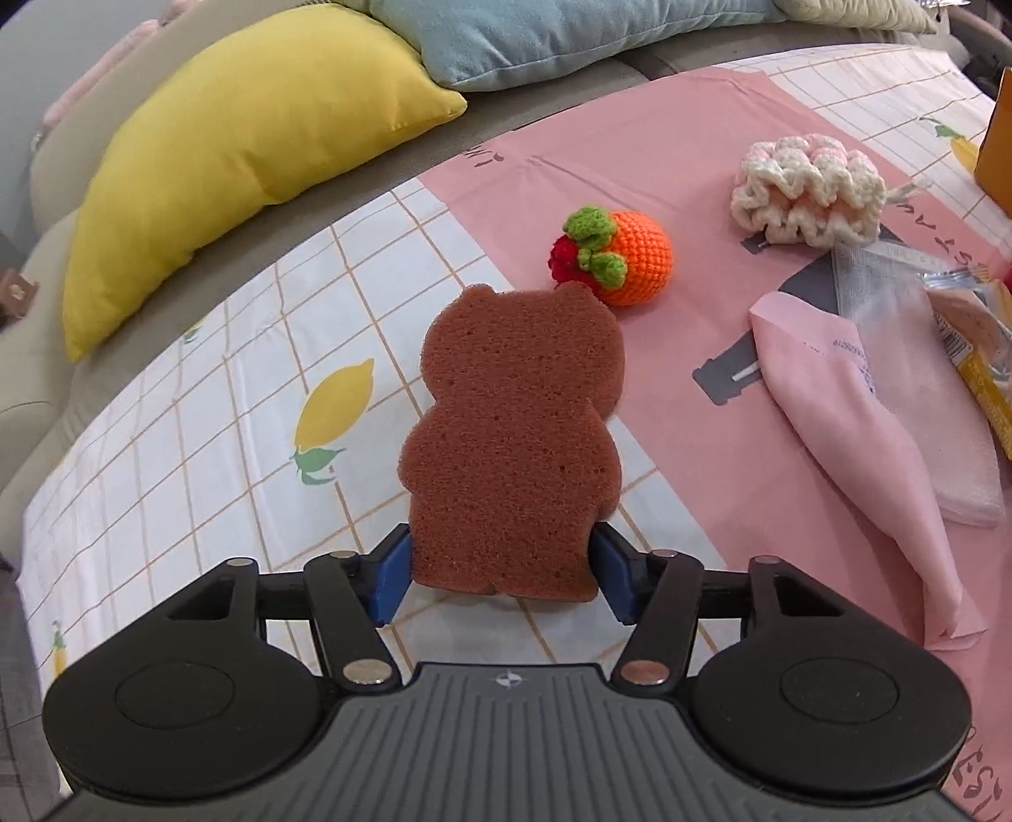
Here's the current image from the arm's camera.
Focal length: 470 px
teleop here, will the bear sponge at (516, 435) fit between the pads at 16 centimeters open? Yes or no? Answer: yes
Quick one: depth of the bear sponge at (516, 435)? Answer in a sentence. Answer: Looking through the camera, the bear sponge at (516, 435) is about 14.5 centimeters away.
